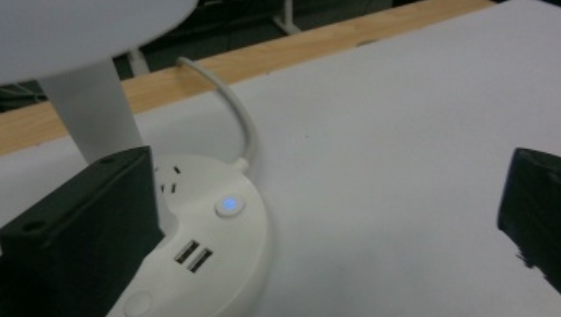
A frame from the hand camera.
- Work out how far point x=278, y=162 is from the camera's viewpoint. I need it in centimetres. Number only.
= 25.8
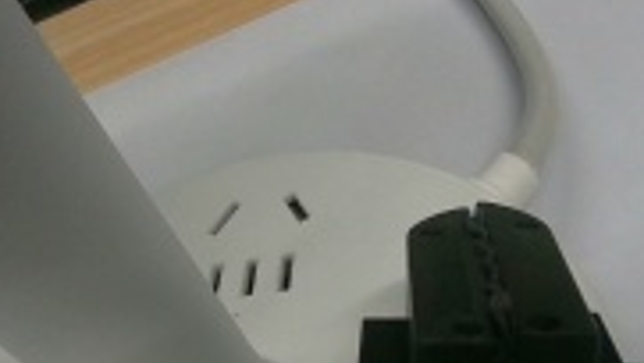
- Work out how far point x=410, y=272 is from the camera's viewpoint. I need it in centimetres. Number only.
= 8.8
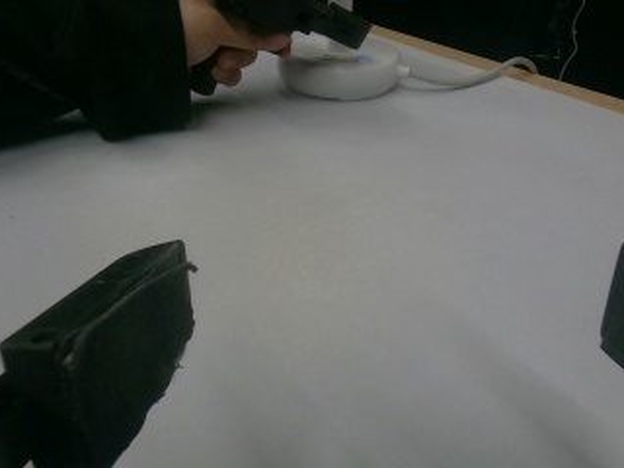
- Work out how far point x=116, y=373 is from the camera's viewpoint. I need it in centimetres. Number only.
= 6.6
